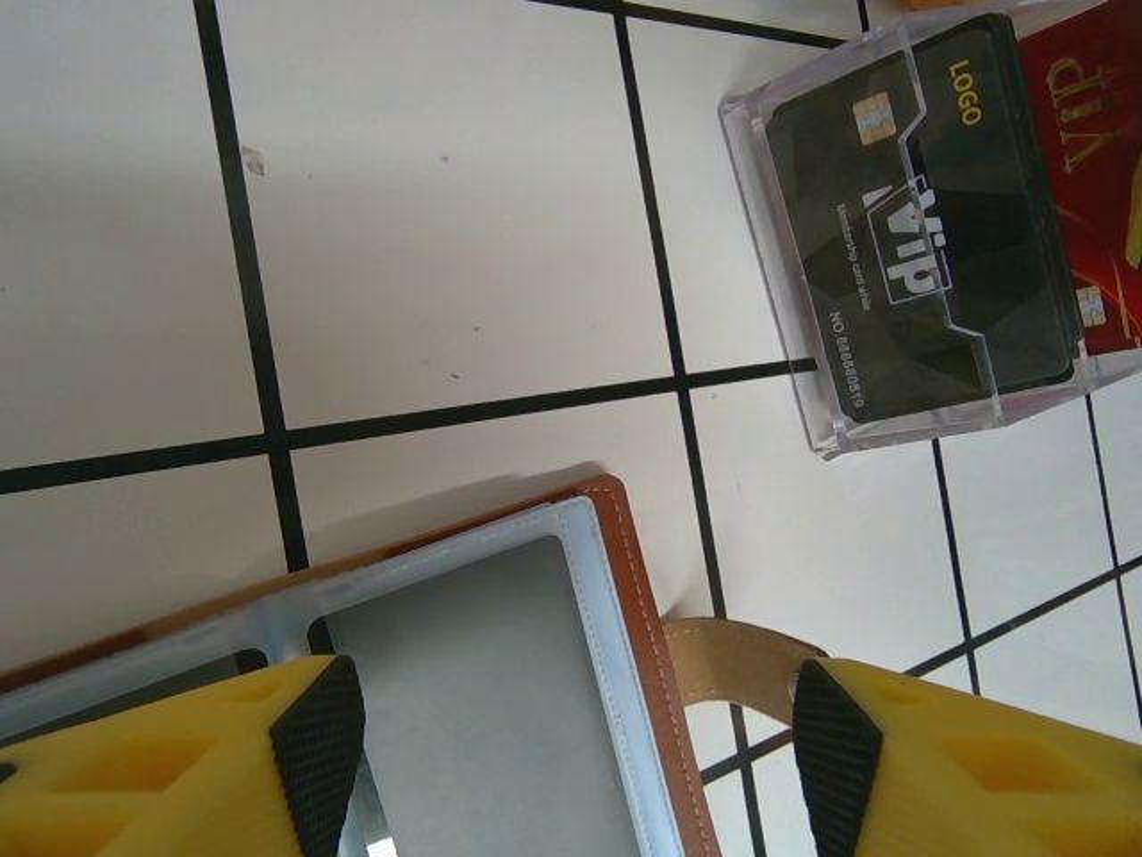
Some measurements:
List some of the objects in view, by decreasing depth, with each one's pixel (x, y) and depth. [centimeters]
red VIP card: [1084, 72], 18.0 cm
black VIP card: [930, 249], 17.9 cm

